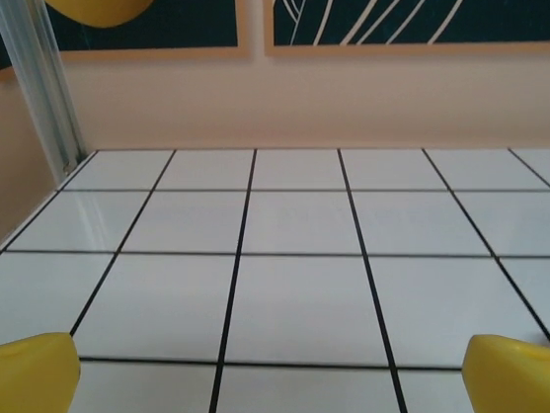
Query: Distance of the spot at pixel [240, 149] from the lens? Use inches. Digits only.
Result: 19
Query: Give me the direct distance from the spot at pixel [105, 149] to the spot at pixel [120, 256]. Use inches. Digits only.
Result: 9
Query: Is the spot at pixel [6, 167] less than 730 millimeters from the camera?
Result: yes
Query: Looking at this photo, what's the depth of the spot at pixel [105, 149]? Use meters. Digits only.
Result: 0.49
